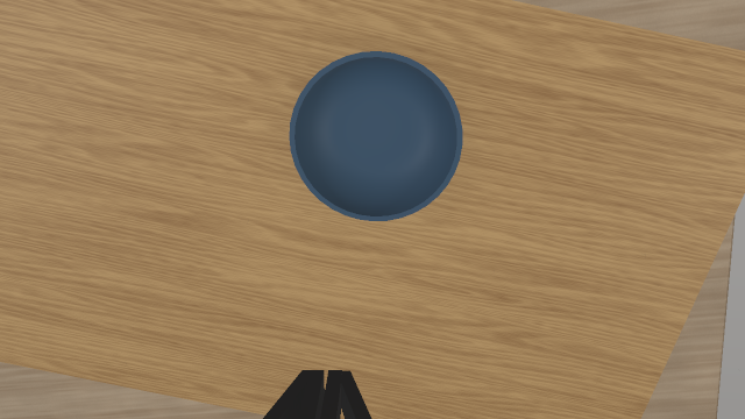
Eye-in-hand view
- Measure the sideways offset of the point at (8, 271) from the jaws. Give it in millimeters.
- 239 mm to the left, approximately.
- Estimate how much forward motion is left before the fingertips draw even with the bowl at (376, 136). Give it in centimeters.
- Roughly 23.8 cm ahead of the tips.
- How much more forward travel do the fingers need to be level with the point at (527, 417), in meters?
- About 0.253 m along the axis.
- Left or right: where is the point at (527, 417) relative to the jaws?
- Right!
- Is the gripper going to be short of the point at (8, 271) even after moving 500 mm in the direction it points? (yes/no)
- No
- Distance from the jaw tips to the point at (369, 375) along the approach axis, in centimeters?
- Still 25.5 cm.
